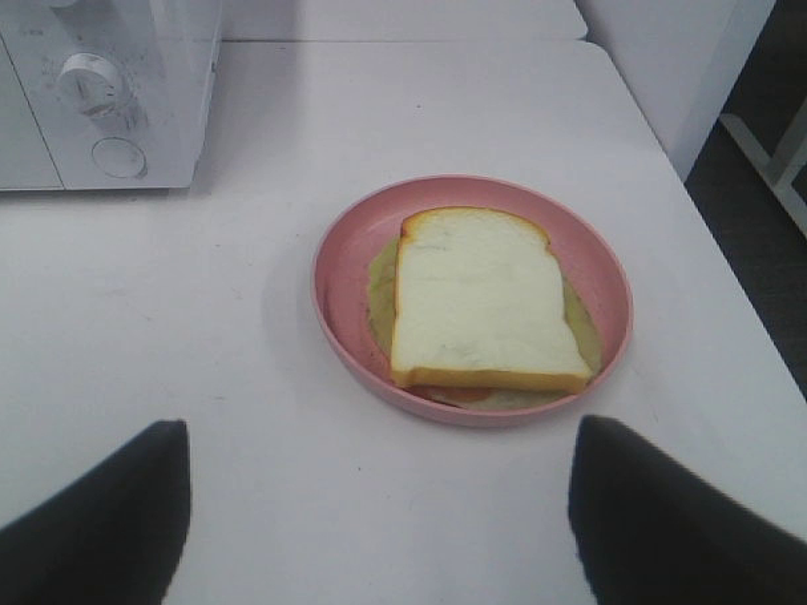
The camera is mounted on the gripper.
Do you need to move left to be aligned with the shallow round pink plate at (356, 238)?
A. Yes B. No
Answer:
A.
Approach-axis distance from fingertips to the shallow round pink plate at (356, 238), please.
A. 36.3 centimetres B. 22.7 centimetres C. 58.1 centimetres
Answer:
A.
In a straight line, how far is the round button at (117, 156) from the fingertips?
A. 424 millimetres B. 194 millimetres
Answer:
A.
